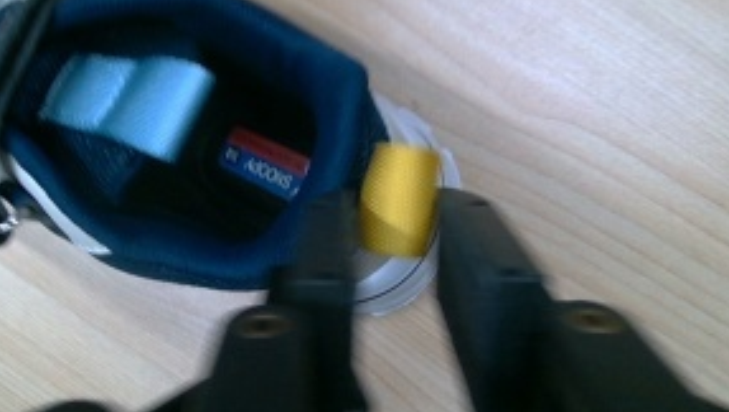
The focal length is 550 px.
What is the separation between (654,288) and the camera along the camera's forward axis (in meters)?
0.21

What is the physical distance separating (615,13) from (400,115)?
0.09m

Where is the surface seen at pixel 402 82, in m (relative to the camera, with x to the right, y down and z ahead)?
(0.014, -0.047, 0.212)

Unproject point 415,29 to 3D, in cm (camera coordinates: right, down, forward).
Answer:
(1.9, -6.8, 21.2)

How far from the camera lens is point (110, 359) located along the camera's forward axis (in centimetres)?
21.2

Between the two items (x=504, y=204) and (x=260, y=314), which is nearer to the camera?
(x=260, y=314)

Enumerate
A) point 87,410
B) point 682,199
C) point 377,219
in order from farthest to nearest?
point 682,199 > point 377,219 > point 87,410

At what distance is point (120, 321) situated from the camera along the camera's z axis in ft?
0.70

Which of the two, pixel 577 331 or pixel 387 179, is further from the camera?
pixel 387 179

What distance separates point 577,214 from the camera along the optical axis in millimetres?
210

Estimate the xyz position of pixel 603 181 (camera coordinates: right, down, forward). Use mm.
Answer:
(90, -9, 210)

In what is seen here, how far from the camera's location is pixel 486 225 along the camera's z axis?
0.297ft

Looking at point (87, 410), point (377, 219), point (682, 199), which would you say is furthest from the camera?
point (682, 199)

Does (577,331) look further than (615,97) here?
No

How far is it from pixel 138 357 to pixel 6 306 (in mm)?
57

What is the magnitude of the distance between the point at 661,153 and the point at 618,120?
0.79 inches

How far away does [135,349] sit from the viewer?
21.2 cm

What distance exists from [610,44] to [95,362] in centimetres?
23.3

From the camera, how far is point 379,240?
0.11 metres

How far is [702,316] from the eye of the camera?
8.20 inches

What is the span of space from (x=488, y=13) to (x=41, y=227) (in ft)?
0.64

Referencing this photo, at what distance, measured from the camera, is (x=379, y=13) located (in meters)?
0.21

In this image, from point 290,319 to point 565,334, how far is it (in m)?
0.03
